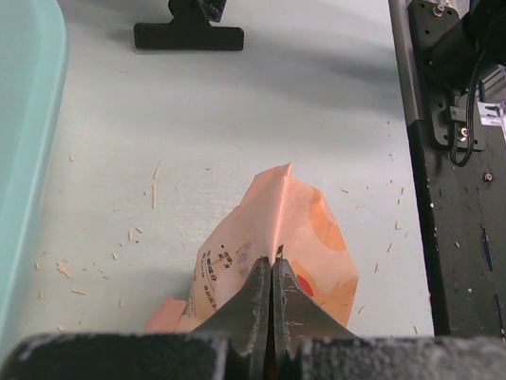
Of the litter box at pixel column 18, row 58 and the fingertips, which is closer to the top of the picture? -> The litter box at pixel column 18, row 58
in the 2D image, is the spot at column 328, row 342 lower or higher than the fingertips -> Lower
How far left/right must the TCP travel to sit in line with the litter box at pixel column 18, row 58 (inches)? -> 5.3 inches left
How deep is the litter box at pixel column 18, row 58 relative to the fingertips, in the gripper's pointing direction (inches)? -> Approx. 4.3 inches
